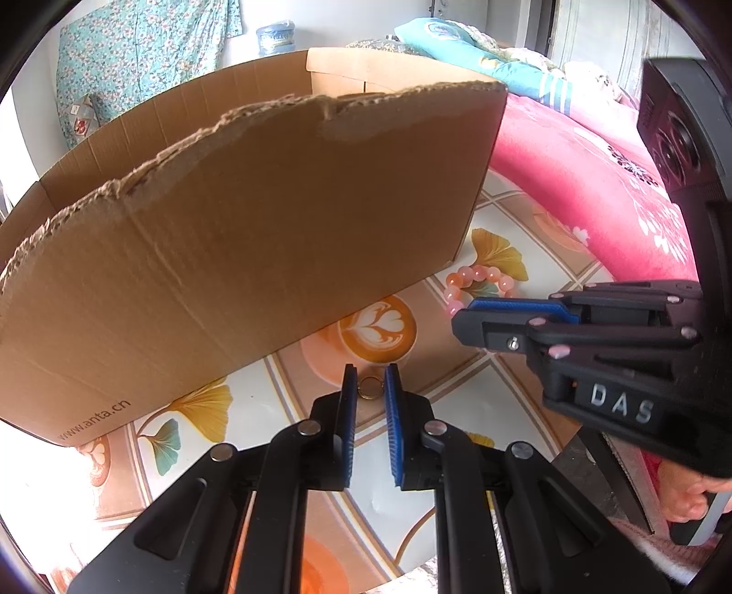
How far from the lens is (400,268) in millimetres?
140

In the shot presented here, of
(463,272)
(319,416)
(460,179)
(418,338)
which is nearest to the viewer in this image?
(319,416)

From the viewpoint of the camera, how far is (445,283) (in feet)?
0.527

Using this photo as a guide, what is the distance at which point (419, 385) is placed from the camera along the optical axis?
0.417 ft

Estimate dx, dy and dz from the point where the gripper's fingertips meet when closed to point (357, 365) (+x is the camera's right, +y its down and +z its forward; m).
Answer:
(-0.004, -0.007, 0.002)

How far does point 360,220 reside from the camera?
0.099m

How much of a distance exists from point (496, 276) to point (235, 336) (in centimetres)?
15.0

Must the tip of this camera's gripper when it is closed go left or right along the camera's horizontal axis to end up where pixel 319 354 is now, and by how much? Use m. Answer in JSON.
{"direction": "left", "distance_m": 0.023}

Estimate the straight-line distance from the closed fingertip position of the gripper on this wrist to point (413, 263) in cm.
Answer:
6.4

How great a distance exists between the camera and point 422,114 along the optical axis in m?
0.075

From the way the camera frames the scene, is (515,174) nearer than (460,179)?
No

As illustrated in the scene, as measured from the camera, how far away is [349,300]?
0.447 ft

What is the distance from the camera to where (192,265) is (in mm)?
72

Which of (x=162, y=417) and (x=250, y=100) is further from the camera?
(x=250, y=100)

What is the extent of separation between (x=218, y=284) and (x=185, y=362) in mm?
47

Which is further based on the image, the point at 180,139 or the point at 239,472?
the point at 180,139

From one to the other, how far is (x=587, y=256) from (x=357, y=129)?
0.215 metres

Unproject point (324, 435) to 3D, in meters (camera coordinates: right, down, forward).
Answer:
(-0.012, 0.037, 0.075)

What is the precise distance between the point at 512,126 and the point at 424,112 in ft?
1.005

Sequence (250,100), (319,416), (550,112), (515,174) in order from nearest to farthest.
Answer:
(319,416)
(250,100)
(515,174)
(550,112)

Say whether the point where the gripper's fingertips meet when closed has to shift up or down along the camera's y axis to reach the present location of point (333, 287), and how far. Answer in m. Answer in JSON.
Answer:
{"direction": "up", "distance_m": 0.044}

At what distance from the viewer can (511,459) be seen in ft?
0.201

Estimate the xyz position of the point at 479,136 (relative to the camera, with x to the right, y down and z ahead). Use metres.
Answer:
(0.046, -0.070, 0.094)

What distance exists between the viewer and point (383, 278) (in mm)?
138

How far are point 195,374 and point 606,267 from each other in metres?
0.356

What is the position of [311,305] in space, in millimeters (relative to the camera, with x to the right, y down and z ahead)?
(-24, -1, 123)

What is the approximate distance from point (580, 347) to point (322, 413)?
8.4 centimetres
